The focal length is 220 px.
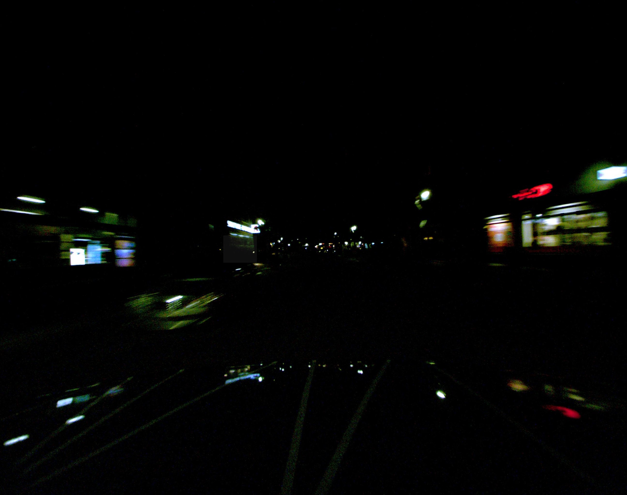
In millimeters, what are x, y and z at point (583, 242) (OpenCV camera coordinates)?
(13139, -350, 10760)

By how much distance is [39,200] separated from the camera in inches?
225

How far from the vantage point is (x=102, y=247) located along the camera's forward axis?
25.3ft

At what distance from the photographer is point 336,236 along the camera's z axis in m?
43.2

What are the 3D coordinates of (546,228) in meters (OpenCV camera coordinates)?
(12.93, -1.22, 12.28)

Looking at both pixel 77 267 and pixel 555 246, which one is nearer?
pixel 77 267

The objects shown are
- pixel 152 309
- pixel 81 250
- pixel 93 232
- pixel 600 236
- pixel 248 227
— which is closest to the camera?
pixel 152 309

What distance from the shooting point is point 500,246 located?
14.7m

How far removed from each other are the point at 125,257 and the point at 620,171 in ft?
66.0

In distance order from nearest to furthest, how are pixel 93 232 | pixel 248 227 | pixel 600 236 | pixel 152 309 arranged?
1. pixel 152 309
2. pixel 93 232
3. pixel 600 236
4. pixel 248 227

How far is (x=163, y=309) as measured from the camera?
3946 millimetres

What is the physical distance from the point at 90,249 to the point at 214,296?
617 cm

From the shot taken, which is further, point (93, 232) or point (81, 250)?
point (81, 250)

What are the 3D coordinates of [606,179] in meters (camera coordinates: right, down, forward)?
(11.56, -2.79, 8.74)

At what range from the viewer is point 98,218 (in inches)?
352

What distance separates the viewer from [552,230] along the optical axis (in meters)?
12.0

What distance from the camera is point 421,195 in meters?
20.0

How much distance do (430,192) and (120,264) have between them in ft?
74.9

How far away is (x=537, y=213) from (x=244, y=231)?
69.9 feet

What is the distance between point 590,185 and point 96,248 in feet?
65.4

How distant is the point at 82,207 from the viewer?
274 inches

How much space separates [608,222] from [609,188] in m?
1.43
